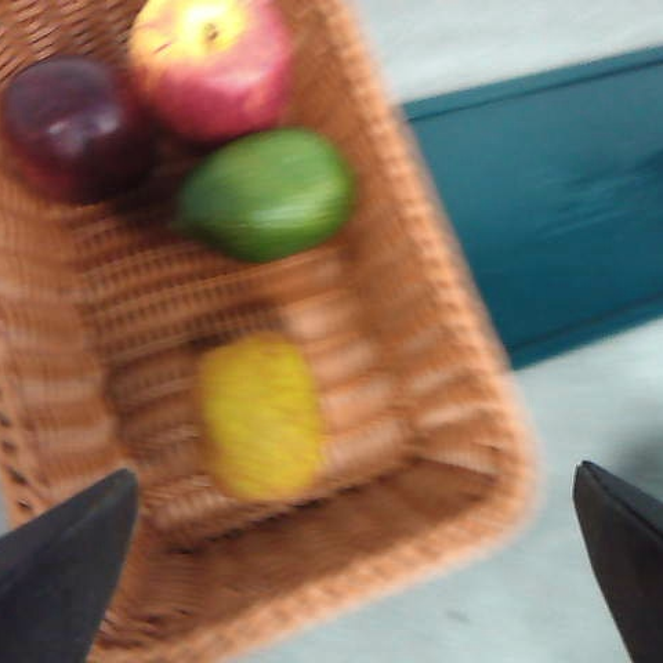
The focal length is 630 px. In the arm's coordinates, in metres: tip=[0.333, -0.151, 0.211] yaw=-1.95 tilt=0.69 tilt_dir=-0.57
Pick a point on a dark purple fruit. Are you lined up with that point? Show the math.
Dark purple fruit: at (80, 126)
Going straight down, the gripper lands at: (303, 515)
Gap right in the image ≈ -0.099 m
Gap up in the image ≈ 0.150 m
Image right, in the arm's axes = (cos(yaw), sin(yaw)) = (cos(-1.95), sin(-1.95)) = (-0.370, -0.929)
Image up, in the arm's axes = (-sin(yaw), cos(yaw)) = (0.929, -0.370)
Move = gap right · image right + gap up · image up = -0.099 · (-0.370, -0.929) + 0.150 · (0.929, -0.370) = (0.176, 0.036) m
Goal = tip + move = (0.333, -0.151) + (0.176, 0.036) = (0.509, -0.115) m
Distance to move = √(0.176² + 0.036²) = 0.180 m
Lined up (within 0.02 m)? 0.180 ≥ 0.02, so no
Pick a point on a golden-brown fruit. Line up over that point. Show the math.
Golden-brown fruit: at (261, 415)
Going straight down, the gripper lands at: (303, 515)
Gap right in the image ≈ -0.021 m
Gap up in the image ≈ 0.036 m
Image right, in the arm's axes = (cos(yaw), sin(yaw)) = (cos(-1.95), sin(-1.95)) = (-0.370, -0.929)
Image up, in the arm's axes = (-sin(yaw), cos(yaw)) = (0.929, -0.370)
Move = gap right · image right + gap up · image up = -0.021 · (-0.370, -0.929) + 0.036 · (0.929, -0.370) = (0.041, 0.006) m
Goal = tip + move = (0.333, -0.151) + (0.041, 0.006) = (0.374, -0.145) m
Distance to move = √(0.041² + 0.006²) = 0.041 m
Lined up before the move (within 0.02 m)? 0.041 ≥ 0.02, so no
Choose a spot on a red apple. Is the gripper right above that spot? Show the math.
Red apple: at (213, 64)
Going straight down, the gripper lands at: (303, 515)
Gap right in the image ≈ -0.046 m
Gap up in the image ≈ 0.179 m
Image right, in the arm's axes = (cos(yaw), sin(yaw)) = (cos(-1.95), sin(-1.95)) = (-0.370, -0.929)
Image up, in the arm's axes = (-sin(yaw), cos(yaw)) = (0.929, -0.370)
Move = gap right · image right + gap up · image up = -0.046 · (-0.370, -0.929) + 0.179 · (0.929, -0.370) = (0.183, -0.023) m
Goal = tip + move = (0.333, -0.151) + (0.183, -0.023) = (0.516, -0.174) m
Distance to move = √(0.183² + (-0.023)²) = 0.184 m
Lined up (within 0.02 m)? 0.184 ≥ 0.02, so no
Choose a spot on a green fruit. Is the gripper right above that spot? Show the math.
Green fruit: at (267, 194)
Going straight down, the gripper lands at: (303, 515)
Gap right in the image ≈ -0.022 m
Gap up in the image ≈ 0.131 m
Image right, in the arm's axes = (cos(yaw), sin(yaw)) = (cos(-1.95), sin(-1.95)) = (-0.370, -0.929)
Image up, in the arm's axes = (-sin(yaw), cos(yaw)) = (0.929, -0.370)
Move = gap right · image right + gap up · image up = -0.022 · (-0.370, -0.929) + 0.131 · (0.929, -0.370) = (0.130, -0.028) m
Goal = tip + move = (0.333, -0.151) + (0.130, -0.028) = (0.463, -0.179) m
Distance to move = √(0.130² + (-0.028)²) = 0.133 m
Lined up (within 0.02 m)? 0.133 ≥ 0.02, so no
